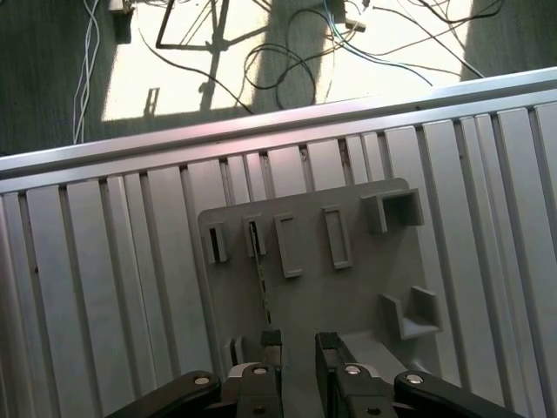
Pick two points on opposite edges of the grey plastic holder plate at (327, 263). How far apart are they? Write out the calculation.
Real size ≈ 20.4 cm
Edge pixels: (215, 318), (425, 287)
Size in pixels = √((425 - 215)² + (318 - 287)²) = 212 px
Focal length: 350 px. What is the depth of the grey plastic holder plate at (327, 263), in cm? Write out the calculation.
Depth = focal length × real size / size in pixels = 350 × 20.4 / 212 = 33.7 cm
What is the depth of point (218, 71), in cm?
118.2
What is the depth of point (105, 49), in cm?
117.6
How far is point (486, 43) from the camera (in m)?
1.222
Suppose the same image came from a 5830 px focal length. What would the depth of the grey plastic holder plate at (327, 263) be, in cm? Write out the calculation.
Depth = focal length × real size / size in pixels = 5830 × 20.4 / 212 = 561.0 cm
